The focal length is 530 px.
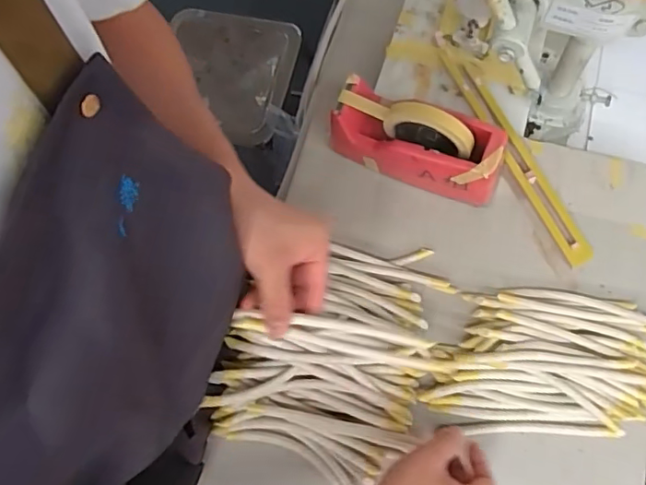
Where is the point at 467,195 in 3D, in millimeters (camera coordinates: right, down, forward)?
(166, -54, 585)

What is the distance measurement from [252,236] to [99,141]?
149 millimetres

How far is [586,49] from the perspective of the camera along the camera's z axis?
1.649 feet

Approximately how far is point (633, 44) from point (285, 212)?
0.571 metres

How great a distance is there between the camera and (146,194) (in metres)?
0.348

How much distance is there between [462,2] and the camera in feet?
1.623

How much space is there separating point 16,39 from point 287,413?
0.413 m

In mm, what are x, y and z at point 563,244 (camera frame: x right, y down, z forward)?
(276, 3, 577)

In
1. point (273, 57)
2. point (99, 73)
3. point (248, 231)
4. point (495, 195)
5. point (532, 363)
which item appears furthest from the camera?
point (273, 57)

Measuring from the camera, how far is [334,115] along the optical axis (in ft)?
1.873

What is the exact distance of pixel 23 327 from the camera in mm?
291

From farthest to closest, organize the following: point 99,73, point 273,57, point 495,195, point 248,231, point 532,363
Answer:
point 273,57
point 495,195
point 532,363
point 248,231
point 99,73

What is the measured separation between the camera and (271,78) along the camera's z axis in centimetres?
105.9

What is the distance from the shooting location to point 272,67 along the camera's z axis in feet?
3.469

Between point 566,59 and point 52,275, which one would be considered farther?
point 566,59

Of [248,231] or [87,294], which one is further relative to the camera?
[248,231]

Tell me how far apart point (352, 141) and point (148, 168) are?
0.969 feet

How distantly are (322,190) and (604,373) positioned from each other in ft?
1.206

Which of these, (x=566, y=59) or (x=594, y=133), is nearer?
(x=566, y=59)

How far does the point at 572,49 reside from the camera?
52.1 cm

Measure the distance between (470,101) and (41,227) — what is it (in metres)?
0.492

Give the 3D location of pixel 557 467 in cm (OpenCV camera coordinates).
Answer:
(25.0, 23.3, 56.2)

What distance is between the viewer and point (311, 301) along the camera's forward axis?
0.468m
